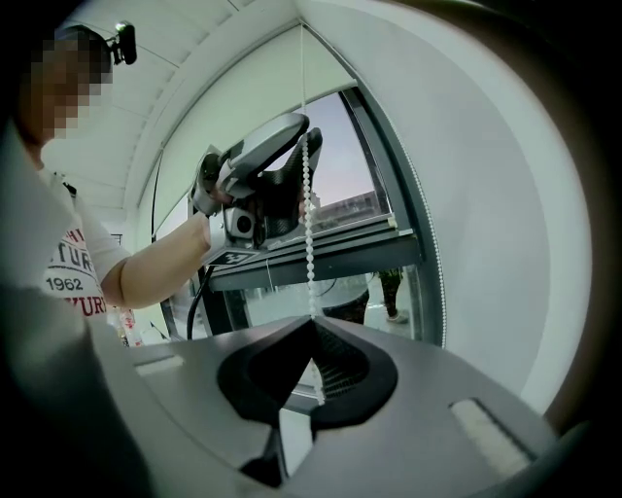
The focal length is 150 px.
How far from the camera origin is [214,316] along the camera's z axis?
0.598 meters

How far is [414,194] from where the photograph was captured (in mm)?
273

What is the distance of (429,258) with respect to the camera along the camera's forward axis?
26.6 cm

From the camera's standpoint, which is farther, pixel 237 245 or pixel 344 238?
pixel 344 238

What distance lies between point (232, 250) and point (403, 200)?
35.4 cm

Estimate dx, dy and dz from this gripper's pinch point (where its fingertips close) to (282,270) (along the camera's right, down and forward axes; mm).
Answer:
(-94, 23, 338)

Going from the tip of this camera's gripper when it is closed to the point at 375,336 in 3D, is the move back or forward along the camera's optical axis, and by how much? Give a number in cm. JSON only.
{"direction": "back", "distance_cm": 3.6}

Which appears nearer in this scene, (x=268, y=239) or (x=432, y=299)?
(x=268, y=239)

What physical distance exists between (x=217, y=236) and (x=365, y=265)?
1.057 feet

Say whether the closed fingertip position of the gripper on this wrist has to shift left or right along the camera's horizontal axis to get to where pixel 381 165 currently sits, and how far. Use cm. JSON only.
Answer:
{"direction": "right", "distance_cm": 17.2}

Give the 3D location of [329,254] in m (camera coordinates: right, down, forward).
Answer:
(0.040, 0.021, 0.389)

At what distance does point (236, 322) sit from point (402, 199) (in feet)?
2.904

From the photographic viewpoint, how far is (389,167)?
314 millimetres

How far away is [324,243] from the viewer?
0.389 metres

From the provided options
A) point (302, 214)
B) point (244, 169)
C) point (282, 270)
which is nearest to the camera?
point (244, 169)

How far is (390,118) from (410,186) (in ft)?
0.628

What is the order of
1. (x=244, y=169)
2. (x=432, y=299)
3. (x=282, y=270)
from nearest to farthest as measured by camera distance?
(x=244, y=169), (x=432, y=299), (x=282, y=270)

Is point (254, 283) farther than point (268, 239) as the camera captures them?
Yes

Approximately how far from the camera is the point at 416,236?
1.007 feet

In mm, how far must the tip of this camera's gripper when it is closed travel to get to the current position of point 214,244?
116

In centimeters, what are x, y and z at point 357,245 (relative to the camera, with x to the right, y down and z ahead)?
(10.3, -0.2, 35.2)

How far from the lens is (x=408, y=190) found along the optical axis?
27.9cm

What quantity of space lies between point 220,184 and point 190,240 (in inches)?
3.88

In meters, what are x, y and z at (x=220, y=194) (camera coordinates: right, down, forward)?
(-0.106, -0.058, 0.142)

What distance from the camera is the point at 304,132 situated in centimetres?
10.7

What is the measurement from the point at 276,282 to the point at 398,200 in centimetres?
41.6

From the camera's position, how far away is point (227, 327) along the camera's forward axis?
64.0cm
